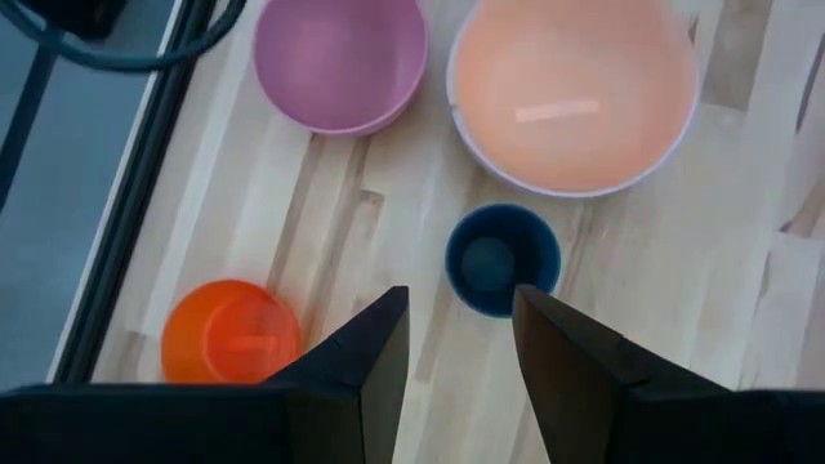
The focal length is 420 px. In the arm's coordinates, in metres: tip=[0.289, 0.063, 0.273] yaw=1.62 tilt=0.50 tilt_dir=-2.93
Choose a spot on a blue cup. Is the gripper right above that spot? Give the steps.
Blue cup: pixel (502, 259)
Going straight down, the gripper lands at: (455, 298)
Error right in the picture ≈ 0.043 m
Error up in the picture ≈ 0.035 m
Picture right, in the arm's axes = (cos(yaw), sin(yaw)) = (cos(1.62), sin(1.62)) = (-0.049, 0.999)
Picture up, in the arm's axes = (-sin(yaw), cos(yaw)) = (-0.999, -0.049)
Move = error right × picture right + error up × picture up = 0.043 × (-0.049, 0.999) + 0.035 × (-0.999, -0.049) = (-0.037, 0.041) m
Target = tip + move = (0.289, 0.063) + (-0.037, 0.041) = (0.252, 0.104) m
Distance to move = √((-0.037)² + 0.041²) = 0.055 m
Lined up (within 0.02 m)? 0.055 ≥ 0.02, so no
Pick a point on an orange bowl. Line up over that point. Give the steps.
Orange bowl: pixel (230, 334)
Going straight down, the gripper lands at: (455, 298)
Error right in the picture ≈ -0.215 m
Error up in the picture ≈ -0.033 m
Picture right, in the arm's axes = (cos(yaw), sin(yaw)) = (cos(1.62), sin(1.62)) = (-0.049, 0.999)
Picture up, in the arm's axes = (-sin(yaw), cos(yaw)) = (-0.999, -0.049)
Move = error right × picture right + error up × picture up = -0.215 × (-0.049, 0.999) + (-0.033) × (-0.999, -0.049) = (0.044, -0.213) m
Target = tip + move = (0.289, 0.063) + (0.044, -0.213) = (0.333, -0.150) m
Distance to move = √(0.044² + (-0.213)²) = 0.217 m
Lined up to begin with (within 0.02 m)? 0.217 ≥ 0.02, so no
